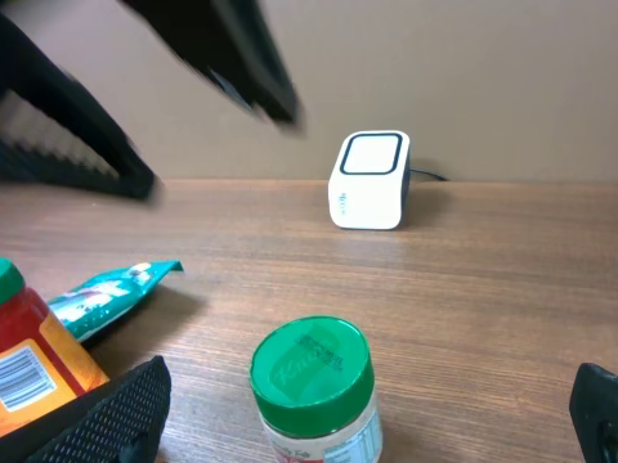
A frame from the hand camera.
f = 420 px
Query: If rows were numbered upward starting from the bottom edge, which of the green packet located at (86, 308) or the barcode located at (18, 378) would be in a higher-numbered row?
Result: the green packet
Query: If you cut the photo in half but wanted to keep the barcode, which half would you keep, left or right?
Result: left
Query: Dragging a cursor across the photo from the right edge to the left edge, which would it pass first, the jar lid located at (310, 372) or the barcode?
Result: the jar lid
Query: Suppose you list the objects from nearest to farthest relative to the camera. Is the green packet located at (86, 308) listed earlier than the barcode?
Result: no
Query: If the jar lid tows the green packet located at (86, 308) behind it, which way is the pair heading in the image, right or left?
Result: right
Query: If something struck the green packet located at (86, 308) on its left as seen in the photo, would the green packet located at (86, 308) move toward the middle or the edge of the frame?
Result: the middle
